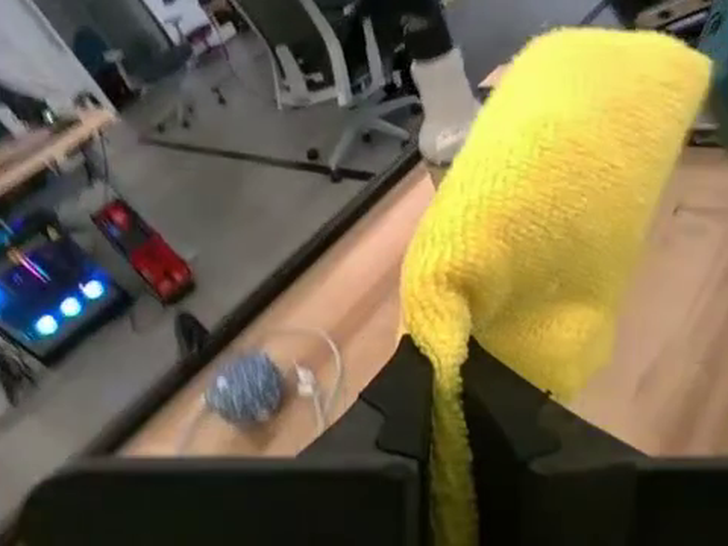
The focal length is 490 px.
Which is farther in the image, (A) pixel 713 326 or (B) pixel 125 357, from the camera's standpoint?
(B) pixel 125 357

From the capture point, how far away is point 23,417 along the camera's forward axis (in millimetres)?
2072

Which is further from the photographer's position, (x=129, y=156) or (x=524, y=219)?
(x=129, y=156)

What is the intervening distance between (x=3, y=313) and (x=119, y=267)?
48.6cm

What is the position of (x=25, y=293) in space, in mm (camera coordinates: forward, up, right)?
(2193, -89, -1452)

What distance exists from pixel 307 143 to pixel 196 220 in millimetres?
817

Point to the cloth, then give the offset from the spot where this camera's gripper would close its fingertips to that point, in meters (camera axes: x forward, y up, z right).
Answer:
(448, 378), offset (-0.021, 0.001, -0.002)

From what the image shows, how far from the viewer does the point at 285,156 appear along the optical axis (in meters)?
3.036

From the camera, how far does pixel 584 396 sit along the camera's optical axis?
33.8cm

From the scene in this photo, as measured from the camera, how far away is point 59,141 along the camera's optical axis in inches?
76.84

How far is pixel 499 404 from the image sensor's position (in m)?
0.071

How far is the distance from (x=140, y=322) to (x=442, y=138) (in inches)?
86.36

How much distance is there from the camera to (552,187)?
0.328 ft

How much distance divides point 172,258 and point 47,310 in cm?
61.4

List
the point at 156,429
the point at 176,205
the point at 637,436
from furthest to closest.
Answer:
the point at 176,205, the point at 156,429, the point at 637,436

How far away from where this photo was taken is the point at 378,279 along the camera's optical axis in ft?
1.734

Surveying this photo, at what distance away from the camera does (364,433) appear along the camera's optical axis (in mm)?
64

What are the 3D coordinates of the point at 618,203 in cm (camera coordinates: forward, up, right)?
(10.4, 1.5, 5.6)
